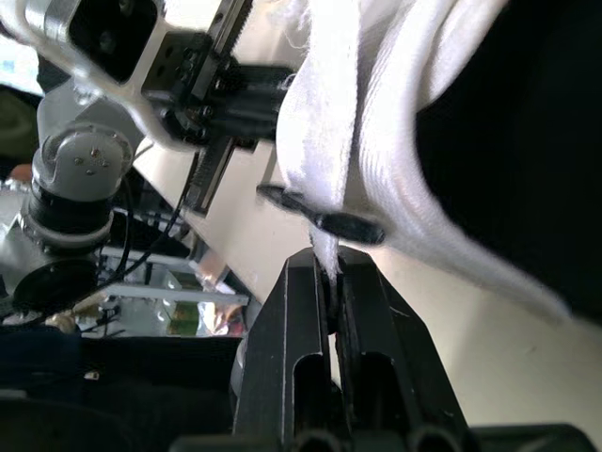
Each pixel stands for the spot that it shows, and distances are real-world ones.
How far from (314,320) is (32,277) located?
30.5cm

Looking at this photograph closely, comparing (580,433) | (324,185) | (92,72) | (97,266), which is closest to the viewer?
(580,433)

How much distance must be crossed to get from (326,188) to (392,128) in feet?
0.06

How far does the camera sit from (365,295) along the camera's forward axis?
72 millimetres

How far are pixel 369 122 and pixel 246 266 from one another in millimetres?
186

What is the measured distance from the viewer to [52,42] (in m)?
0.14

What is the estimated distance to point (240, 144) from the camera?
0.21 m

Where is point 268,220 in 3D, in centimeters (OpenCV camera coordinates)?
(-2.2, -0.6, 23.0)

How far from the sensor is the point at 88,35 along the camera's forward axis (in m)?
0.14

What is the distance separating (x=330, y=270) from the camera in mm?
80

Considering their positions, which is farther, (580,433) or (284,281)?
(284,281)

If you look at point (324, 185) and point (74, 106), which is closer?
point (324, 185)

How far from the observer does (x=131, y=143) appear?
0.831ft

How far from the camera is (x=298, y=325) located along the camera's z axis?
0.07 m

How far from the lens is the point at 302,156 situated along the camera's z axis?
0.243 ft

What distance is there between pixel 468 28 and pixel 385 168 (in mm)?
31

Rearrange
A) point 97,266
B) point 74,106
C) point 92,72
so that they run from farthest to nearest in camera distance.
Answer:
point 97,266 → point 74,106 → point 92,72

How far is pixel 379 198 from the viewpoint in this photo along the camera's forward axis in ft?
0.22

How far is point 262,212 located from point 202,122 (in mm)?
75

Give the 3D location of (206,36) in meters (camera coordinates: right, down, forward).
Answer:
(-0.044, -0.089, 0.167)

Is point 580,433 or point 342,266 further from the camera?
point 342,266

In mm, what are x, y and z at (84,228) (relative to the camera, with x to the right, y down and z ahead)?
(-174, -2, 289)

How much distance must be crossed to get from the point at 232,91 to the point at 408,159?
0.13 metres
